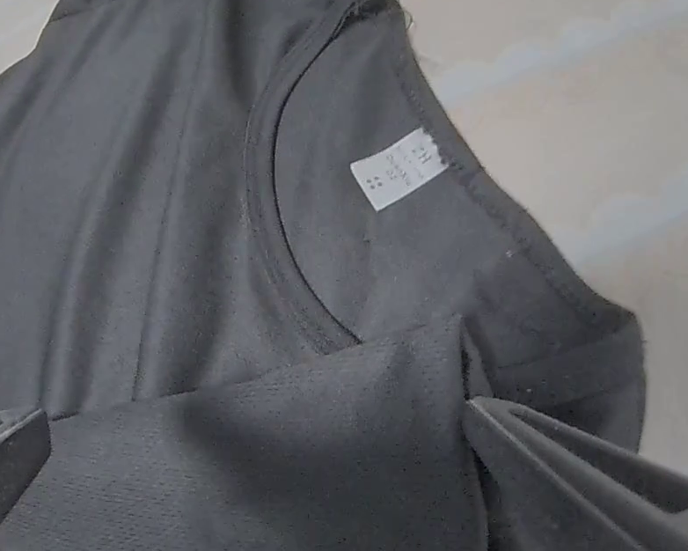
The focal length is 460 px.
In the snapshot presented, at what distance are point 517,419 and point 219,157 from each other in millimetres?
143

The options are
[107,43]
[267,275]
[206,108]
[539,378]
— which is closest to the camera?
[539,378]

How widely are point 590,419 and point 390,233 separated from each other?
8.4 cm

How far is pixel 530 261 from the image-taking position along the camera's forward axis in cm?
14.5

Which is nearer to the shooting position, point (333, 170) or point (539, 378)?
point (539, 378)

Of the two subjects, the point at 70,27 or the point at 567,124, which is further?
the point at 70,27

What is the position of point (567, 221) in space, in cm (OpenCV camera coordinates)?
(7.5, -1.6, 15.0)

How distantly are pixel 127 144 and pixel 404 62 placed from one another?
133 millimetres

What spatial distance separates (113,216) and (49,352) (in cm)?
6.5

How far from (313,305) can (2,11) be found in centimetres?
43.6

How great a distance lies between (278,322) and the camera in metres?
0.152

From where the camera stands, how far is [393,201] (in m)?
0.162

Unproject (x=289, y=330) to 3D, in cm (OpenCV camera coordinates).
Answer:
(-1.7, 1.8, 15.0)

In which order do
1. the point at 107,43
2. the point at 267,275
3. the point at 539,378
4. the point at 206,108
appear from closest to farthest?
the point at 539,378
the point at 267,275
the point at 206,108
the point at 107,43

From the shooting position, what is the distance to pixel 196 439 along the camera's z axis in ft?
0.423

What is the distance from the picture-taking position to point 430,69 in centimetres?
18.1

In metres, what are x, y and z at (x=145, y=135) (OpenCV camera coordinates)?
(-0.093, -0.065, 0.195)

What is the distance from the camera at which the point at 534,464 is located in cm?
8.2

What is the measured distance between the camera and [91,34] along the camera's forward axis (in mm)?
231

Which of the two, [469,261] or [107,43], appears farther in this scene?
[107,43]

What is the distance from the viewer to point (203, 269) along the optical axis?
0.163 meters

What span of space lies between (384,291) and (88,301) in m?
0.119

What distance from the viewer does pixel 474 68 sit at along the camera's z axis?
176 millimetres
